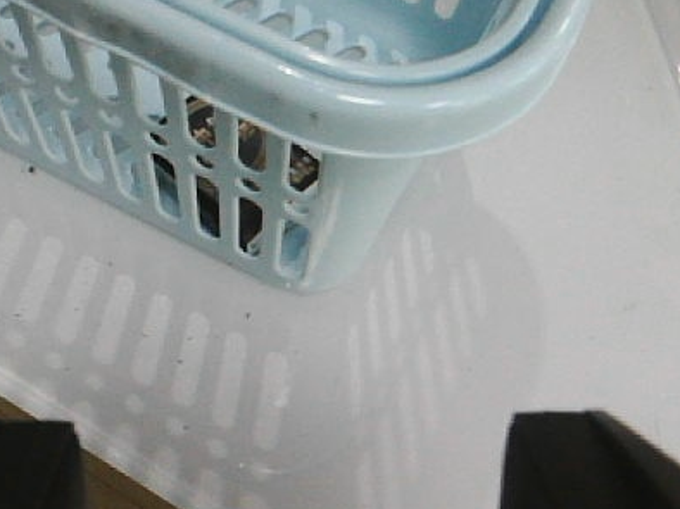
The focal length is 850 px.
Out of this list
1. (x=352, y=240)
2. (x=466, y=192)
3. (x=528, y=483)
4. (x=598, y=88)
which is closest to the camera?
(x=528, y=483)

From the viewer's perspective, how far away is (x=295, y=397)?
362 mm

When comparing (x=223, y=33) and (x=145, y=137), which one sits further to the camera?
(x=145, y=137)

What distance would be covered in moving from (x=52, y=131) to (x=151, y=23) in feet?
0.59

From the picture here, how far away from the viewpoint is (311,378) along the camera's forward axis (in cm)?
36.7

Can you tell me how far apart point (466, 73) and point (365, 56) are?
0.24 meters

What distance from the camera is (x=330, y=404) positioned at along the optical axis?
36.3 cm

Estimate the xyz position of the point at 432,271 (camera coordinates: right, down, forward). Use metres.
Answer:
(0.043, 0.008, 0.401)

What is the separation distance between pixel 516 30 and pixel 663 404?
223 millimetres

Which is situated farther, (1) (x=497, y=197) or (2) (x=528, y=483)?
(1) (x=497, y=197)

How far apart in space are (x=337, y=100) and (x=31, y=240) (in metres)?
0.22

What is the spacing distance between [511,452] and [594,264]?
0.32 m

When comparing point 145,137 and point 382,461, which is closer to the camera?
point 145,137

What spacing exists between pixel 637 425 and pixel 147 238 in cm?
23.0

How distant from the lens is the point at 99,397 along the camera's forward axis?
349 mm

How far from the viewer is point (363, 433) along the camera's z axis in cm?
36.0

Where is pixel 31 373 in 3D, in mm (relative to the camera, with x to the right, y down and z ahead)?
(-129, 50, 349)

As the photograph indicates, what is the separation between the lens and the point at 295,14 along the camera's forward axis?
1.484ft

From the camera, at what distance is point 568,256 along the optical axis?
0.41 m

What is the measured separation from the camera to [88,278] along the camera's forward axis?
37.2cm

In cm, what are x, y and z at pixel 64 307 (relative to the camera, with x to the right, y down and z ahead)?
(-12.0, 2.3, 36.4)

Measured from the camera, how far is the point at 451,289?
0.40m

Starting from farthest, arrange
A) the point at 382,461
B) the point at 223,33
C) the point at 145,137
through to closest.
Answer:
the point at 382,461 → the point at 145,137 → the point at 223,33
